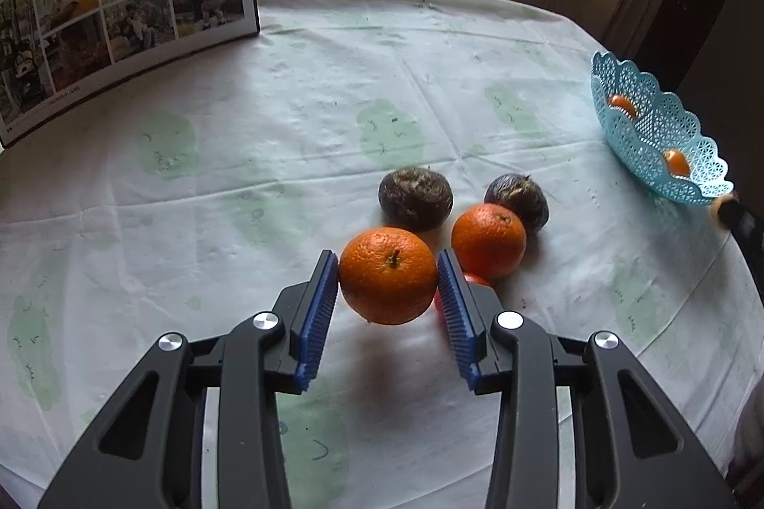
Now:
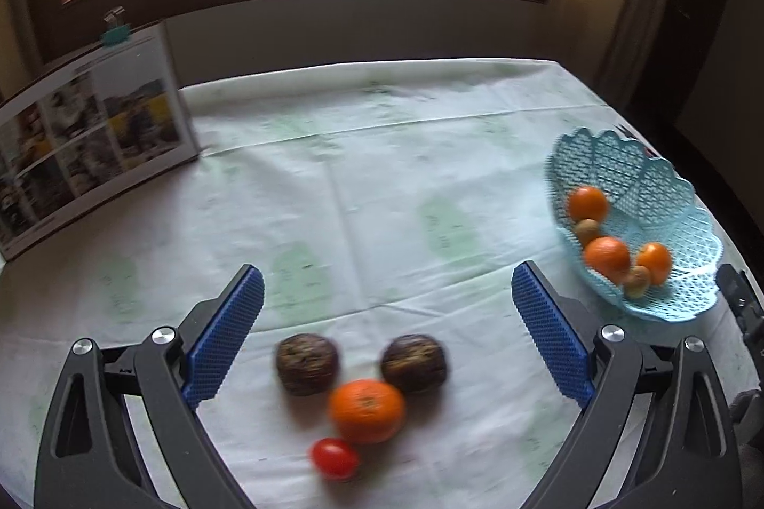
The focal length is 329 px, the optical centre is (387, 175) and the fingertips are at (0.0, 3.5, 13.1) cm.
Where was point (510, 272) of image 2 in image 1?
[570, 148]
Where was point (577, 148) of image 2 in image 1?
[606, 69]
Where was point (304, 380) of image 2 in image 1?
[423, 207]
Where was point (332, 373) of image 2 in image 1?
[449, 203]
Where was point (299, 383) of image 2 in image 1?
[419, 209]
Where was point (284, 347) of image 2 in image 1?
[397, 175]
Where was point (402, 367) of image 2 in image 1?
[514, 196]
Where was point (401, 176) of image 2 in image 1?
[463, 65]
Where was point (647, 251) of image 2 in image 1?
[670, 155]
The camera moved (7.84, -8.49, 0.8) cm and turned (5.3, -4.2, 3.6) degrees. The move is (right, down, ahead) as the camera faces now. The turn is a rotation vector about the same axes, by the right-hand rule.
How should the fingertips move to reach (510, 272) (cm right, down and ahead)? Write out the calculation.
Same point in image 1: (570, 148)
Lens distortion: too large to triangulate
Estimated depth ≈ 23.4 cm
Right of the camera ≈ 9.5 cm
Down from the camera ≈ 7.5 cm
Offset = (right, down, depth) - fingertips = (9.5, 7.5, 23.4) - (0.0, 3.5, 13.1) = (9.5, 4.0, 10.3) cm
Between the fingers? no
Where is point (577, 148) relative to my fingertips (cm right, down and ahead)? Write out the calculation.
Same point in image 1: (606, 69)
Lens distortion: too large to triangulate
Estimated depth ≈ 28.6 cm
Right of the camera ≈ 18.8 cm
Down from the camera ≈ -2.6 cm
Offset = (right, down, depth) - fingertips = (18.8, -2.6, 28.6) - (0.0, 3.5, 13.1) = (18.8, -6.1, 15.5) cm
Between the fingers? no
